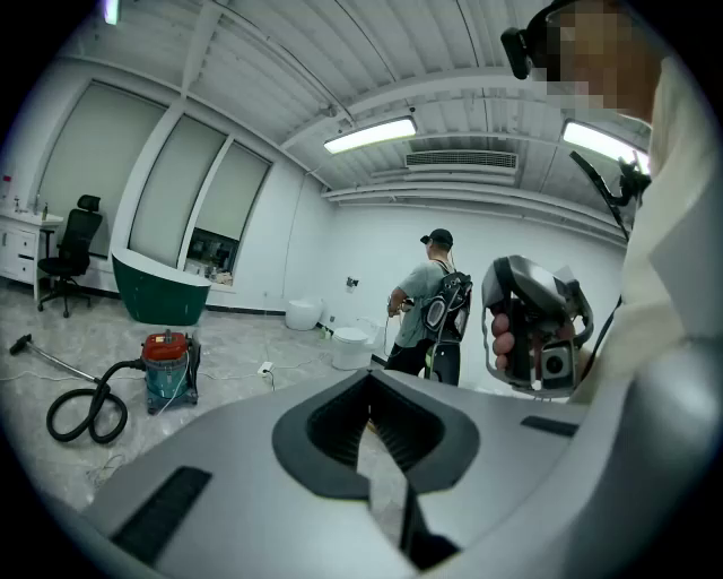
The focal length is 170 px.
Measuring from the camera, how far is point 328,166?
2.607 metres

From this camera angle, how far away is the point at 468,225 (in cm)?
203.8

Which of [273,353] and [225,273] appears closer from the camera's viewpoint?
[273,353]

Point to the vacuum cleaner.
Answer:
[167, 368]

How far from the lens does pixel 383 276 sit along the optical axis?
2.594m

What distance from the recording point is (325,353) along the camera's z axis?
7.338 ft

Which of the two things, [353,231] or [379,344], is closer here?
[379,344]

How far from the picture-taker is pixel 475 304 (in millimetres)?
1866

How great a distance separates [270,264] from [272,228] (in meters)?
0.596

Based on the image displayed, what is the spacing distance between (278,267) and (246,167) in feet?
5.728

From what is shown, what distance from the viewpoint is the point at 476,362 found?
1.745 meters

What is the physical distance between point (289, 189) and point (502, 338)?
3.359 meters

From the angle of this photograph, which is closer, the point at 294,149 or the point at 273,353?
the point at 273,353

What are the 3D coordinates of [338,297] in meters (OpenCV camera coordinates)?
(-0.461, 0.149, 2.985)

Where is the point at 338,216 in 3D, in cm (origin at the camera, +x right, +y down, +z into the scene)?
(-53.7, -150.0, 333.5)

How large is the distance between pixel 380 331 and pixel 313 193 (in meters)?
2.782

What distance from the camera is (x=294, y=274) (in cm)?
312.0

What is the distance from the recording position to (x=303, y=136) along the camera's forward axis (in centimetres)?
174.8
